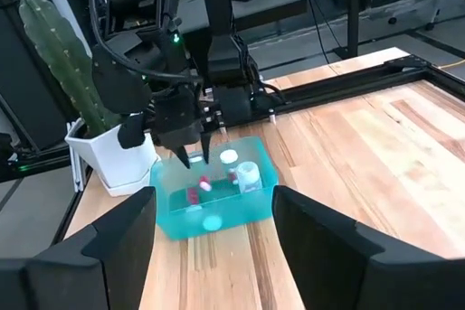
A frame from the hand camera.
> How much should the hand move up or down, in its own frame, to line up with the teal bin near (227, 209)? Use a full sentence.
For the arm to point straight at the teal bin near (227, 209), its up/down shift in the gripper frame is 6.6 inches down.
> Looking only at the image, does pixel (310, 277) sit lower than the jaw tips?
Yes.
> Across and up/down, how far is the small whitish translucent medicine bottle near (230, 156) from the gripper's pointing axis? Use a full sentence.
Aligning the claw with the small whitish translucent medicine bottle near (230, 156) in the gripper frame takes 2.0 inches right and 4.7 inches down.
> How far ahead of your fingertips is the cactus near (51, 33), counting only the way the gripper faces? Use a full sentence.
The axial distance from the jaws to the cactus near (51, 33) is 14.3 inches.
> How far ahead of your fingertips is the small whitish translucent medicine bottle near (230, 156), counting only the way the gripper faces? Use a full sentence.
The axial distance from the jaws to the small whitish translucent medicine bottle near (230, 156) is 13.0 inches.
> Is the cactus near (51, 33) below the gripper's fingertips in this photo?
No.
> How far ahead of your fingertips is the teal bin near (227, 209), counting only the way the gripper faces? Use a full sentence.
The axial distance from the jaws to the teal bin near (227, 209) is 10.0 inches.
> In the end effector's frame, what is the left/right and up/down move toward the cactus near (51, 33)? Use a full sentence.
Centering the claw on the cactus near (51, 33) means moving it 8.5 inches left and 2.4 inches up.
